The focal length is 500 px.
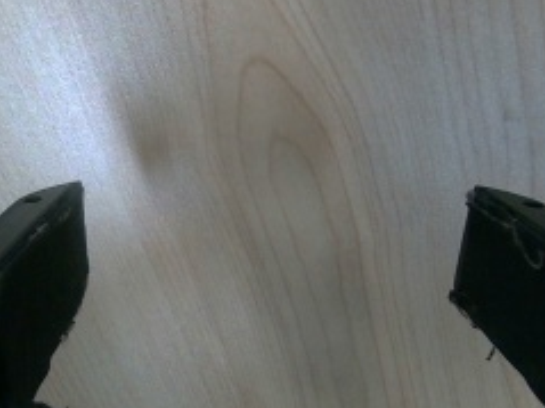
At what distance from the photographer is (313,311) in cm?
15.0

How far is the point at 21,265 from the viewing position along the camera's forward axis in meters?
0.069

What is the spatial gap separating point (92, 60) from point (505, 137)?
110mm

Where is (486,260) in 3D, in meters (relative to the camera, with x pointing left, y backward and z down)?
(-0.039, -0.094, 0.010)

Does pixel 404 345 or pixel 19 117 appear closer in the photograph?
pixel 19 117

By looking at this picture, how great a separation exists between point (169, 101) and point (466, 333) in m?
0.112

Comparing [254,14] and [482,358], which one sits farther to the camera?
[482,358]

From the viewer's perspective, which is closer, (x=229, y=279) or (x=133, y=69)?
(x=133, y=69)

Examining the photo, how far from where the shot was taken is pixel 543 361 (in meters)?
0.081

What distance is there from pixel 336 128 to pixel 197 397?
0.094 metres

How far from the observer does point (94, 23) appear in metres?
0.117

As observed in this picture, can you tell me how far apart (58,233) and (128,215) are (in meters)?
0.052

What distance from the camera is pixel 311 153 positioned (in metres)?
0.134

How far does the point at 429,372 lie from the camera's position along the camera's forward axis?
16.1 centimetres

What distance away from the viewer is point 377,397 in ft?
0.534

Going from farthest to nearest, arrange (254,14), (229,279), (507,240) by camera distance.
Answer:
1. (229,279)
2. (254,14)
3. (507,240)

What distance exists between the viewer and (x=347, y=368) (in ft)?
0.518

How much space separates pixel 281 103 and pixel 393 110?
0.096 feet

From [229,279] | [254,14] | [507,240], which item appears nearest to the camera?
[507,240]

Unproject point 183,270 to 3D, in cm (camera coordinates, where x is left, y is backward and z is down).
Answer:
(2.6, -14.1, 1.9)

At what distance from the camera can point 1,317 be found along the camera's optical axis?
63mm

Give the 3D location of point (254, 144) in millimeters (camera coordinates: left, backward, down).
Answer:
(5, -131, -16)
